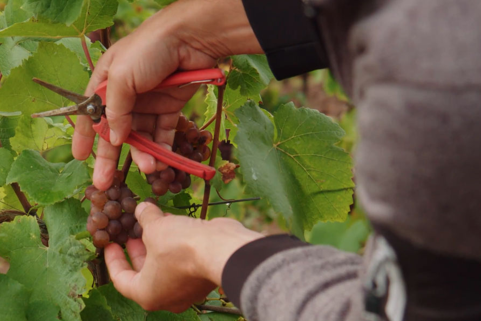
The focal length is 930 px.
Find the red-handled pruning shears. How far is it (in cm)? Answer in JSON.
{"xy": [137, 139], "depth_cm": 93.2}
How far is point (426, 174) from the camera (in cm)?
52.5
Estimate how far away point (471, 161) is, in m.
0.516
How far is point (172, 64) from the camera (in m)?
0.883
